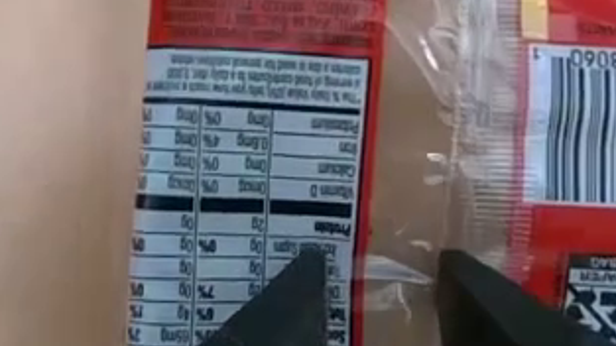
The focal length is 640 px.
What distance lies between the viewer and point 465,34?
0.11 metres

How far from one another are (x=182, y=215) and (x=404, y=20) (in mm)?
49

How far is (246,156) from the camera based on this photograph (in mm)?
103

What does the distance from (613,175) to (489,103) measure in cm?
2.5

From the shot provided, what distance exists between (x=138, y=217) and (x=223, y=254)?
0.01 meters

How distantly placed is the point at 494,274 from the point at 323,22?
0.05 metres

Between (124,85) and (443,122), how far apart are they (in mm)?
56

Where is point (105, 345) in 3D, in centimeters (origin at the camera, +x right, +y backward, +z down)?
(-3.5, -11.3, 3.0)

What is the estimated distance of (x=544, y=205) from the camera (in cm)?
10.5

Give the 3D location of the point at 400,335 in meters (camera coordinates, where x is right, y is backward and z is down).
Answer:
(0.015, -0.104, 0.027)

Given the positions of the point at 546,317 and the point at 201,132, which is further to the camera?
the point at 201,132

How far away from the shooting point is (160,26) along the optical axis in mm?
103

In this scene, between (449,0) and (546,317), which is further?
(449,0)

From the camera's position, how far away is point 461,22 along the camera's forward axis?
107 millimetres

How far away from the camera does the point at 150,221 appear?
0.10 metres

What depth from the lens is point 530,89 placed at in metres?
0.11

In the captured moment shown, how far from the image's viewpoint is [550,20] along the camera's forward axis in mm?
107

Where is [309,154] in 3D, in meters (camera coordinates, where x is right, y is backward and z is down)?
(0.000, -0.104, -0.003)

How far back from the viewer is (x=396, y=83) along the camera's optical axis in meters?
0.10

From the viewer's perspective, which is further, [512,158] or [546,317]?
[512,158]

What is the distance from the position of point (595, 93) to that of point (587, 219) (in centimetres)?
2.2
